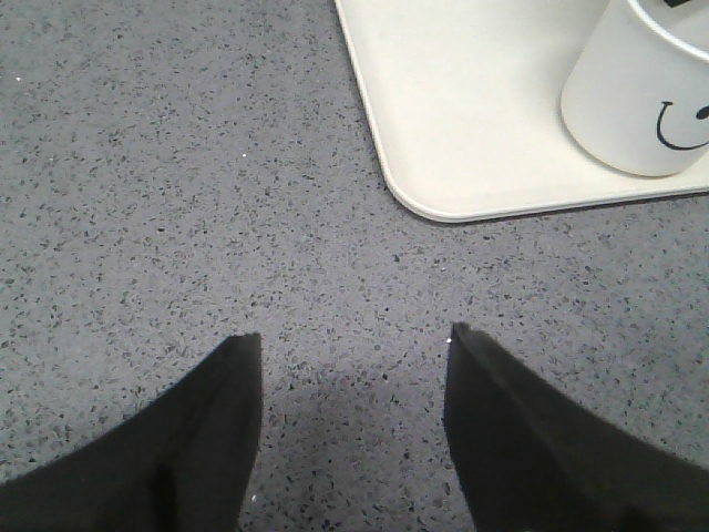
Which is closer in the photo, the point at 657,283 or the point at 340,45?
the point at 657,283

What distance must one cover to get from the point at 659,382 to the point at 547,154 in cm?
13.4

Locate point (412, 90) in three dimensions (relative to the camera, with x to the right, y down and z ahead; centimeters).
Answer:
(3.5, -9.1, 32.8)

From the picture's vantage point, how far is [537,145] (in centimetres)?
31.6

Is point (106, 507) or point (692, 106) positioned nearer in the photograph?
point (106, 507)

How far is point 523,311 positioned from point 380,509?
111mm

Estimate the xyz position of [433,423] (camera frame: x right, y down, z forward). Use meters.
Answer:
(0.033, 0.077, 0.230)

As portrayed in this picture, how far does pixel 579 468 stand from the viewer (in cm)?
6.9

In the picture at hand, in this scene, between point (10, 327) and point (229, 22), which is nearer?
point (10, 327)

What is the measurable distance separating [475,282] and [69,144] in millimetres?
219

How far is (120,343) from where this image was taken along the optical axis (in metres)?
0.23

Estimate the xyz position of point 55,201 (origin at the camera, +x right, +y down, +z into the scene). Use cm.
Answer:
(-14.5, -1.9, 26.5)

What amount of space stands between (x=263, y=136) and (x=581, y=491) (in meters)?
0.26

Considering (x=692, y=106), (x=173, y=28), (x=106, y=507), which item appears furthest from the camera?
(x=173, y=28)

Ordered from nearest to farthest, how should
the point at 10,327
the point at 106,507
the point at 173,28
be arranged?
the point at 106,507 < the point at 10,327 < the point at 173,28

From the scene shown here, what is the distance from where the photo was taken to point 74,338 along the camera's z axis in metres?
0.23

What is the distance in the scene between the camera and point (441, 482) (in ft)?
0.71

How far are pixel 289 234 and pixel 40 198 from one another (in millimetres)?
121

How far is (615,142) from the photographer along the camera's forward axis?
292 mm

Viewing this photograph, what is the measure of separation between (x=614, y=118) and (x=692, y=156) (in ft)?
0.16

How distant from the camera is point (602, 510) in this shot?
0.06m

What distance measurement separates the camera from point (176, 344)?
0.23 meters

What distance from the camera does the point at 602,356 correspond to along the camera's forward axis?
0.25 m
